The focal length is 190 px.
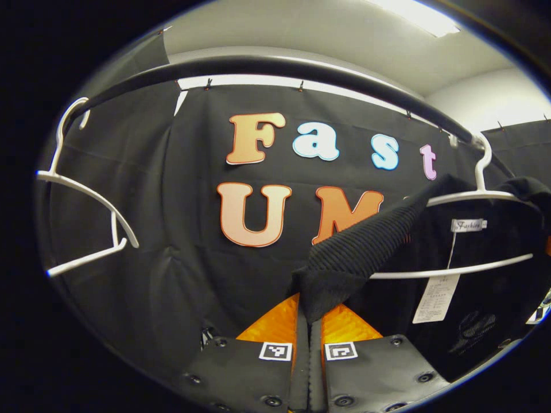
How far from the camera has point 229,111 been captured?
0.823 meters

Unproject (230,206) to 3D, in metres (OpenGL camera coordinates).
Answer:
(-0.191, -0.001, -0.757)

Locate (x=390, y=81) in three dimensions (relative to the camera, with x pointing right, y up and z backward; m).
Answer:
(1.514, 2.109, -1.647)

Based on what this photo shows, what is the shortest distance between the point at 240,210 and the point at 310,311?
0.679 m

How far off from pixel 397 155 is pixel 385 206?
372 millimetres

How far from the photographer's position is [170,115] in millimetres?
740

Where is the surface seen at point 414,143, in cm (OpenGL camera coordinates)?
(85.7, 47.8, -85.8)

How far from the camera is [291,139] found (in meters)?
0.809

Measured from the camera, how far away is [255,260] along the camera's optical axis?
2.488ft

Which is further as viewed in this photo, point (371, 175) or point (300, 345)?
point (371, 175)

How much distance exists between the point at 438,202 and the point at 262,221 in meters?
0.660

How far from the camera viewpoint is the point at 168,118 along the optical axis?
28.76 inches

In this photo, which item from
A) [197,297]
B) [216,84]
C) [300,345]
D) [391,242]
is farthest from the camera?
[216,84]

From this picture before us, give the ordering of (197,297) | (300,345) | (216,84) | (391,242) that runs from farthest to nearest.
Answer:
(216,84) > (197,297) > (391,242) > (300,345)

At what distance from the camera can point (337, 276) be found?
0.358ft

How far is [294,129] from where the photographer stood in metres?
0.821

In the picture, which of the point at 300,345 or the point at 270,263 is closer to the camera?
the point at 300,345

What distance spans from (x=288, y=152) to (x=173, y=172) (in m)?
0.543

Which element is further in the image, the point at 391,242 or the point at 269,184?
the point at 269,184

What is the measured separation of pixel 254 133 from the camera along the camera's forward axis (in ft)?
2.630

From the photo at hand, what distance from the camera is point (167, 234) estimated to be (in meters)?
0.715

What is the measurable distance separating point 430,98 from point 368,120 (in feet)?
7.886

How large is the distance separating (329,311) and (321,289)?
0.018m
